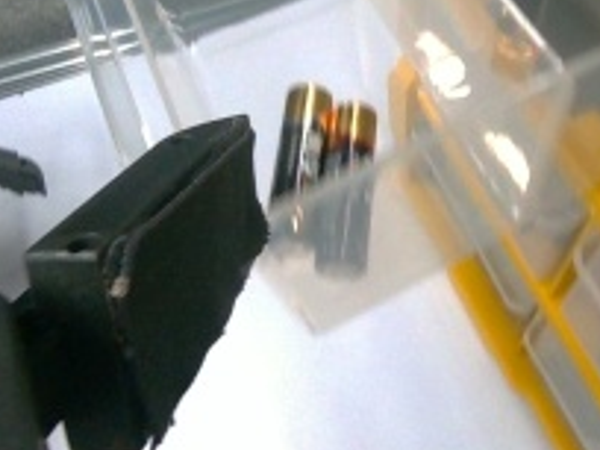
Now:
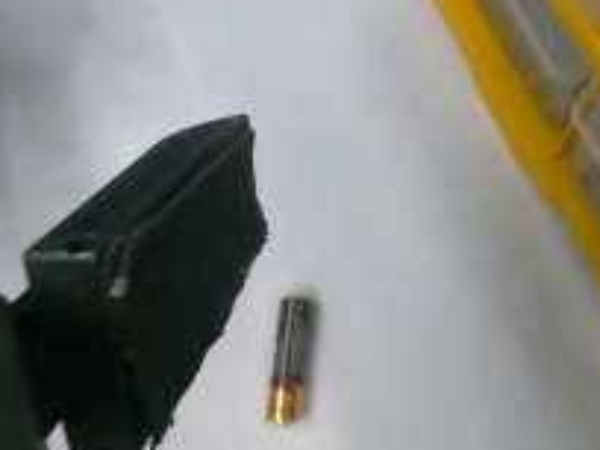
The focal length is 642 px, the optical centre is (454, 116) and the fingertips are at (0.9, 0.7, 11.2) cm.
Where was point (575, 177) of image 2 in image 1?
[533, 371]
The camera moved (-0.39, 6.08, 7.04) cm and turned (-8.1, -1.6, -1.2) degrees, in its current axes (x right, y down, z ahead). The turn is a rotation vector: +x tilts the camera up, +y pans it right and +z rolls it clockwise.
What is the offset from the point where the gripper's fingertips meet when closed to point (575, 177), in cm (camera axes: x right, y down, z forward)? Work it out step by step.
Same point in image 1: (533, 371)
Lens distortion: small
Corrected for the turn = (533, 371) rotated by (8.1, 1.6, 1.2) degrees = (543, 273)
Disparity in y = 273 − 177 = 96 px
Pixels from centre = 273 − 116 = 157 px
Depth = (focal length × move down − pixels from centre × move ahead) ÷ disparity = (642 × 6.08 − 157 × 7.04) ÷ 96 = (3903.36 − 1105.28) ÷ 96 = 2798.08 ÷ 96 = 29.1 cm
Right of the camera = (x − centre x) × depth ÷ focal length = (575 − 454) × 29.1 ÷ 642 = 5.5 cm
Down from the camera = (y − centre y) × depth ÷ focal length = (177 − 116) × 29.1 ÷ 642 = 2.8 cm
From the fingertips = (right, down, depth) − fingertips = (5.5, 2.8, 29.1) − (0.9, 0.7, 11.2) = (4.6, 2.1, 17.9) cm
Between the fingers? no
